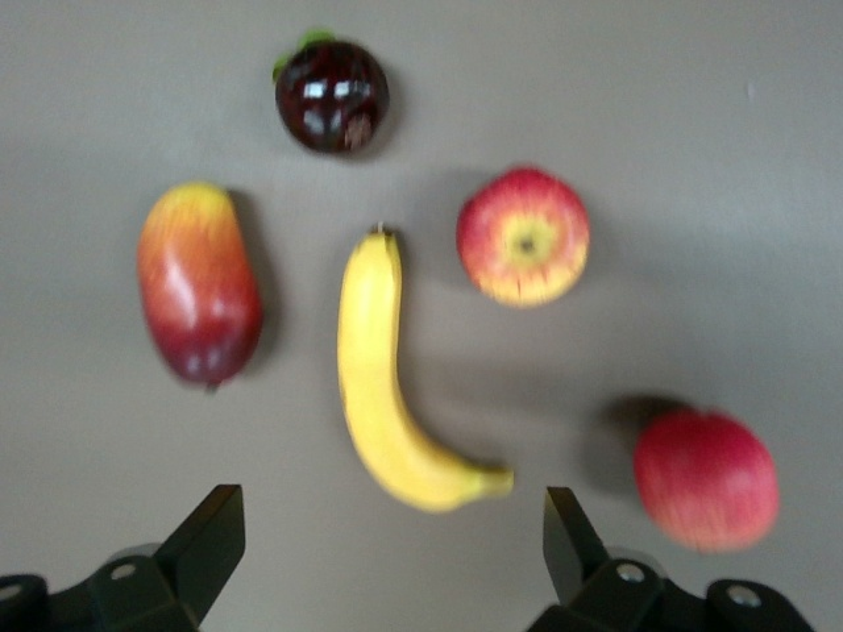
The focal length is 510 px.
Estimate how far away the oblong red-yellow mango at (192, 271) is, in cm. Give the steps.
Real size ≈ 11.2 cm
Opposite edges: (168, 191), (225, 379)
Apparent size = sqrt((225 - 168)^2 + (379 - 191)^2) = 196 px
Distance from the camera = focal length * real size / apparent size = 510 * 11.2 / 196 = 29.1 cm
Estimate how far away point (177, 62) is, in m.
0.306
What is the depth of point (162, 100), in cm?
31.2
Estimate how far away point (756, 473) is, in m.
0.271
